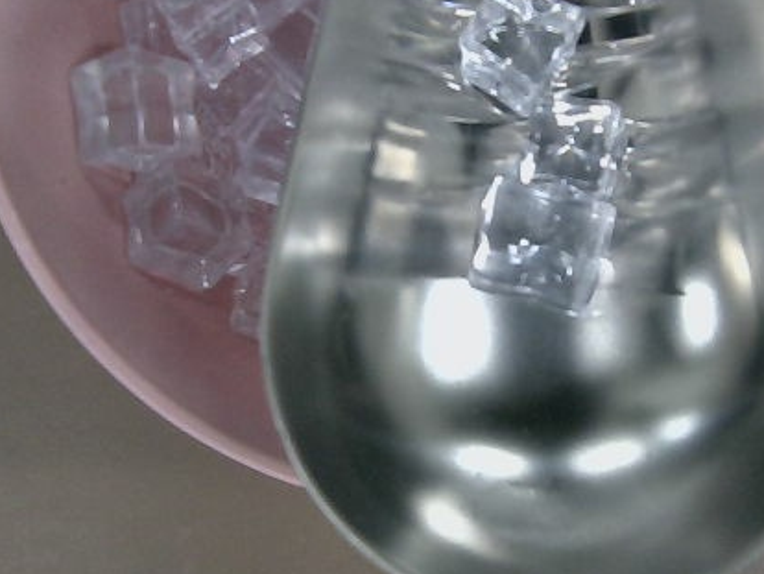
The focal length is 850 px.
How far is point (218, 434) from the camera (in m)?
0.172
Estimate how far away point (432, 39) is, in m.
0.175
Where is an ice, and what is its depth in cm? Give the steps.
Pixel: (133, 95)
Endpoints: (130, 48), (141, 171)
Apparent span = √((141 - 130)² + (171 - 48)²) = 123 px
Physical span ≈ 3.1 cm
Depth = focal length × physical span / apparent span = 850 × 3.1 / 123 = 21.4 cm
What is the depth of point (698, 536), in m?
0.138
